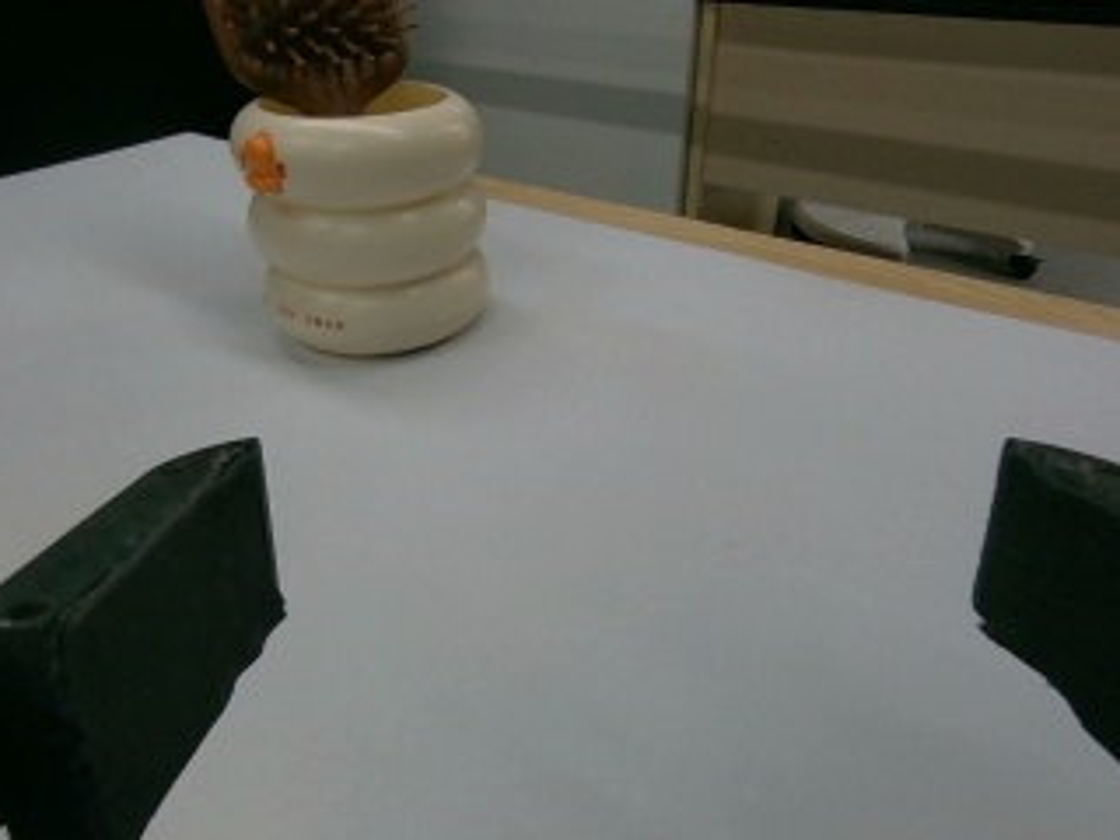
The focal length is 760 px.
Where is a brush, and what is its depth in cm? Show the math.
Position in the image: (313, 54)
Endpoints: (222, 57), (407, 57)
Size in pixels = 407 - 222 = 185 px
Real size ~ 7.4 cm
Depth = focal length * real size / size in pixels = 760 * 7.4 / 185 = 30.4 cm
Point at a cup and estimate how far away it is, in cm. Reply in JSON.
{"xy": [362, 218], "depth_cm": 29.9}
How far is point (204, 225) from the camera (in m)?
0.472
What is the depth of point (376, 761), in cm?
17.8
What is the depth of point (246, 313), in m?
0.372
